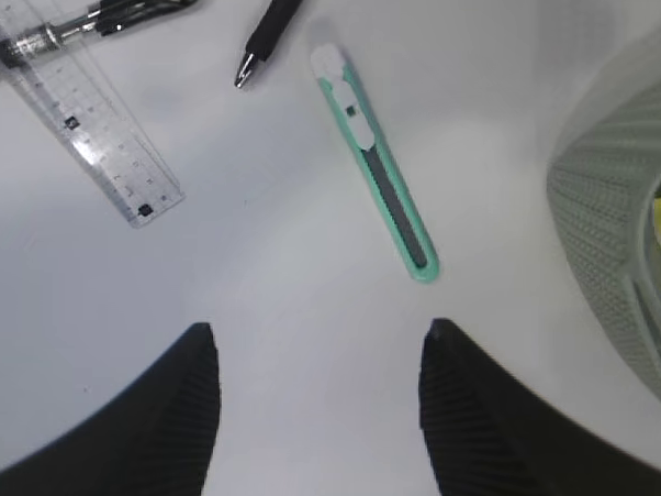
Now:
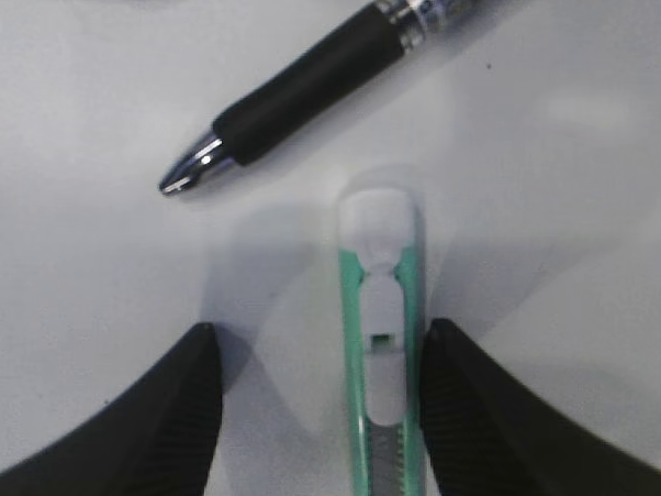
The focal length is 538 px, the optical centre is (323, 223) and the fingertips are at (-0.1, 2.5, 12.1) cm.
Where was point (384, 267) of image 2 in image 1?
[338, 78]
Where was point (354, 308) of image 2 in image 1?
[333, 102]
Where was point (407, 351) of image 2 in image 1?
[364, 111]
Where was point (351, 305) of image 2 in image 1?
[331, 101]
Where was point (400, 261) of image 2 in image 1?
[343, 73]
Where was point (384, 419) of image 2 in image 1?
[367, 145]
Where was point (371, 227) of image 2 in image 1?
[325, 62]
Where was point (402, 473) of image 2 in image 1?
[388, 176]
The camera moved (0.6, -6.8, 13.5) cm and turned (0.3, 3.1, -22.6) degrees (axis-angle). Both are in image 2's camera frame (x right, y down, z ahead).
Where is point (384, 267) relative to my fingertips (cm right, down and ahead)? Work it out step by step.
Match in image 1: (338, 78)
Lens distortion: small
With the camera's turn undone = (338, 78) rotated by (-0.3, -3.1, 22.6) degrees = (363, 93)
Shift in y = 93 - 267 = -174 px
Pixels from centre = 93 - 223 = -130 px
Depth = (focal length * move down - pixels from centre * move ahead) / shift = (538 * (-6.8) - (-130) * 13.5) / (-174) = (-3658.4 - (-1755)) / (-174) = -1903.4 / (-174) = 10.9 cm
Right of the camera = (x - centre x) * depth / focal length = (384 - 323) * 10.9 / 538 = 1.2 cm
Down from the camera = (y - centre y) * depth / focal length = (267 - 223) * 10.9 / 538 = 0.9 cm
Offset = (right, down, depth) - fingertips = (1.2, 0.9, 10.9) - (-0.1, 2.5, 12.1) = (1.3, -1.6, -1.2) cm
Between the fingers? no
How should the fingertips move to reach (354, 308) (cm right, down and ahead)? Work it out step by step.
Match in image 1: (333, 102)
Lens distortion: small
With the camera's turn undone = (333, 102) rotated by (-0.3, -3.1, 22.6) degrees = (350, 113)
Shift in y = 113 - 308 = -195 px
Pixels from centre = 113 - 223 = -110 px
Depth = (focal length * move down - pixels from centre * move ahead) / shift = (538 * (-6.8) - (-110) * 13.5) / (-195) = (-3658.4 - (-1485)) / (-195) = -2173.4 / (-195) = 11.1 cm
Right of the camera = (x - centre x) * depth / focal length = (354 - 323) * 11.1 / 538 = 0.6 cm
Down from the camera = (y - centre y) * depth / focal length = (308 - 223) * 11.1 / 538 = 1.8 cm
Offset = (right, down, depth) - fingertips = (0.6, 1.8, 11.1) - (-0.1, 2.5, 12.1) = (0.7, -0.7, -1.0) cm
Between the fingers? maybe
